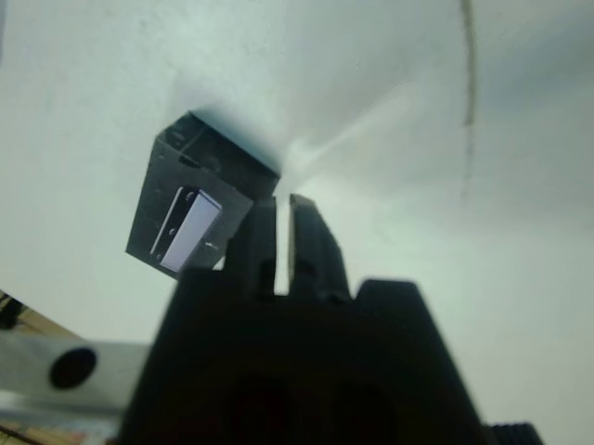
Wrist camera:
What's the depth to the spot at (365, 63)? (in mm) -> 92 millimetres.
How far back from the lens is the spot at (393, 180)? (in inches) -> 4.7 inches.
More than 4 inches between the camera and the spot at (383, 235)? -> Yep.
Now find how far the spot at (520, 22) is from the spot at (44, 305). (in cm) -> 63.1 centimetres.
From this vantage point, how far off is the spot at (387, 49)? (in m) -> 0.087 metres.
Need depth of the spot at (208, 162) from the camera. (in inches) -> 4.6 inches.
